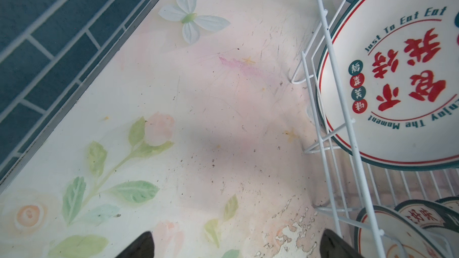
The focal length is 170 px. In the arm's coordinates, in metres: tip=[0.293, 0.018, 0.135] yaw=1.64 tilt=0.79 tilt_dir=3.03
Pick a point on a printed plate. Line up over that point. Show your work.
Printed plate: pixel (393, 79)
Going straight down, the gripper lands at: (216, 216)
Gap right in the image: about 0.194 m
Gap up in the image: about 0.141 m
Image right, in the arm's axes = (cos(yaw), sin(yaw)) = (cos(1.64), sin(1.64)) = (-0.069, 0.998)
Image up, in the arm's axes = (-sin(yaw), cos(yaw)) = (-0.998, -0.069)
Move = gap right * image right + gap up * image up = 0.194 * (-0.069, 0.998) + 0.141 * (-0.998, -0.069) = (-0.154, 0.184) m
Target = tip + move = (0.293, 0.018) + (-0.154, 0.184) = (0.139, 0.202) m
Length of the move = sqrt((-0.154)^2 + 0.184^2) = 0.240 m
Lined up before moving (within 0.02 m)? 0.240 >= 0.02, so no
